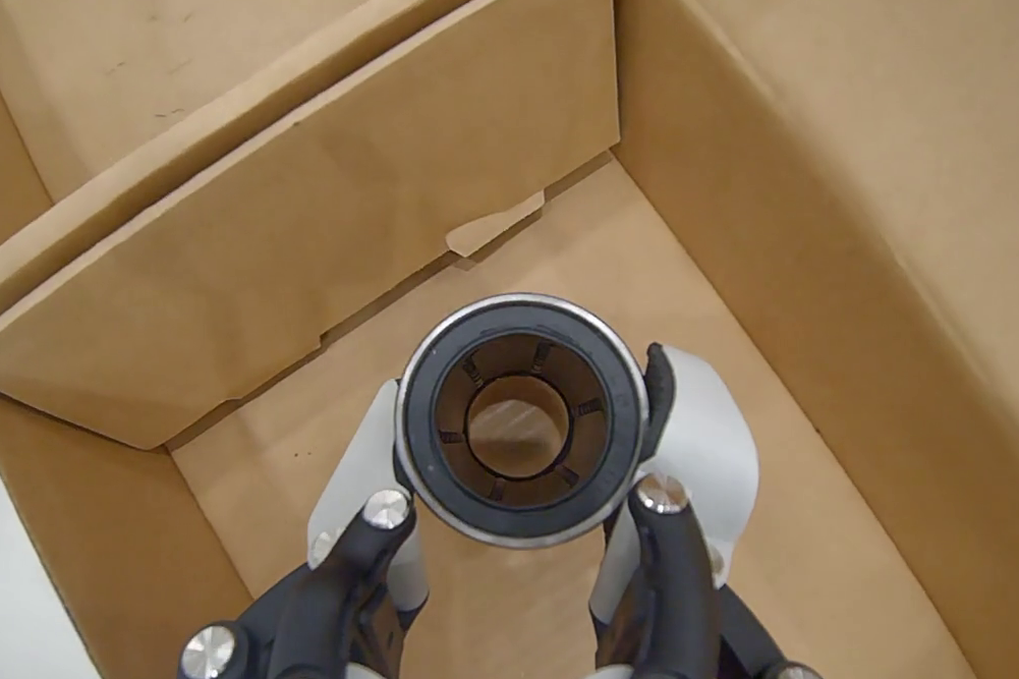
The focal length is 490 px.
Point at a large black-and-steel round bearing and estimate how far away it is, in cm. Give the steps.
Pixel: (548, 353)
Opposite edges: (497, 543), (543, 295)
Size in pixels = √((543 − 497)² + (543 − 295)²) = 252 px
Physical size ≈ 5.0 cm
Distance from the camera = focal length × physical size ÷ size in pixels = 490 × 5.0 ÷ 252 = 9.7 cm
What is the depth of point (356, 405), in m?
0.18
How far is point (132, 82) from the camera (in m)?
0.19
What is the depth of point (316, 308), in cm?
16.2
